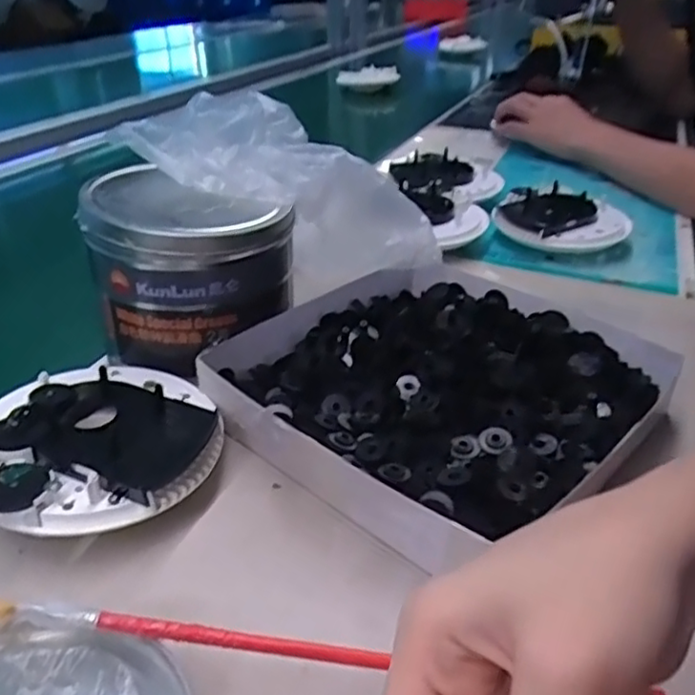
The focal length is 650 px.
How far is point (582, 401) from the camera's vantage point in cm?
36.9

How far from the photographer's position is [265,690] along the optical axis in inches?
9.65

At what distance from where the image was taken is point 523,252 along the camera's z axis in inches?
23.62

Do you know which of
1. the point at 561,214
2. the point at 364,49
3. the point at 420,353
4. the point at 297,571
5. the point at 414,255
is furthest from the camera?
the point at 364,49

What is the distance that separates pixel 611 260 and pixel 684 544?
0.48 metres

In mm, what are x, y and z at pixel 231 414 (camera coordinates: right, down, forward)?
(-64, 37, 360)

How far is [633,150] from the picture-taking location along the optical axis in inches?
32.01

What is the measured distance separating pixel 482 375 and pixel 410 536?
5.15 inches

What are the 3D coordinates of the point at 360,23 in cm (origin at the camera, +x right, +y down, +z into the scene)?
(3.8, -95.5, 192.5)

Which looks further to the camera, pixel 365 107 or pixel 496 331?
pixel 365 107

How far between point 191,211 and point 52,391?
12.7 centimetres

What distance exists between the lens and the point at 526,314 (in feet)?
1.46

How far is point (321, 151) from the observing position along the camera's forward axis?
0.43m

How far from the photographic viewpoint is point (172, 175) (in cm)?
41.9

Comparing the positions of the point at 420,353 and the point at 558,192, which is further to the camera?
the point at 558,192

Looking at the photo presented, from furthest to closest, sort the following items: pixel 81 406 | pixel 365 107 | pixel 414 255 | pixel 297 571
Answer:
1. pixel 365 107
2. pixel 414 255
3. pixel 81 406
4. pixel 297 571

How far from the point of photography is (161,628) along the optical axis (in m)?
0.24

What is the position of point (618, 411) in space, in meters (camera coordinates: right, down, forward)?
(0.154, 0.037, 0.371)

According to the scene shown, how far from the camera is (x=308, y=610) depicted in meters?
0.27

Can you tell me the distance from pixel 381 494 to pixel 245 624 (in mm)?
78

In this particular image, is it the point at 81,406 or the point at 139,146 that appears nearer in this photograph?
the point at 81,406

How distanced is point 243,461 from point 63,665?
13.4cm

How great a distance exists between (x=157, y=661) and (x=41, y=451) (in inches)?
4.60
